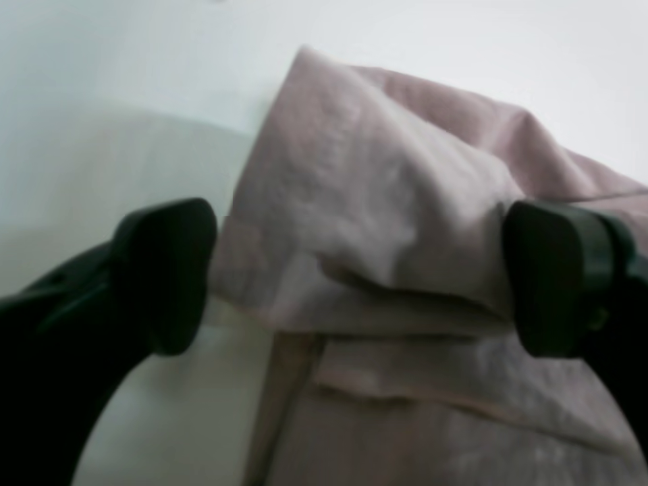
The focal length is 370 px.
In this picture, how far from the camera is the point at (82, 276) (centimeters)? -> 7.0 centimeters
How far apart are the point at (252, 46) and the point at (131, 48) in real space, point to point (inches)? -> 1.9 inches
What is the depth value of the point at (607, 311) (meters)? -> 0.065 meters
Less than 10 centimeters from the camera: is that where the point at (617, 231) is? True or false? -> True
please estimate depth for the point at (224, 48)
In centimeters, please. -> 16.1 centimeters
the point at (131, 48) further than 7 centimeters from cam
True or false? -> True
